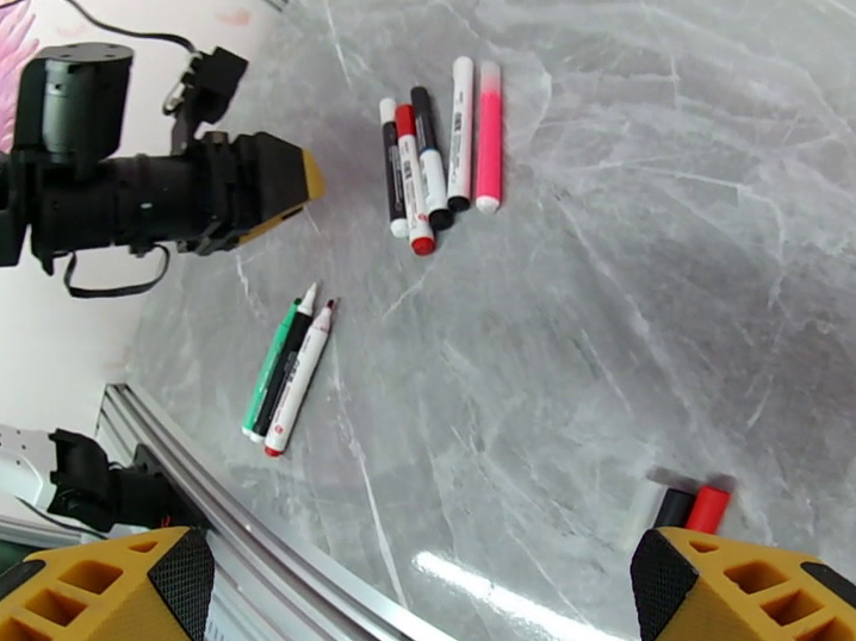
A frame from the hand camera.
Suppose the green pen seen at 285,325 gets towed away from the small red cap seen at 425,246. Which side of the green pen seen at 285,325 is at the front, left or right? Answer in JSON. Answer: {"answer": "left"}
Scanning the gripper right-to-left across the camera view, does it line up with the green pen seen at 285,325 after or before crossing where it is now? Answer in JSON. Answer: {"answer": "after"}
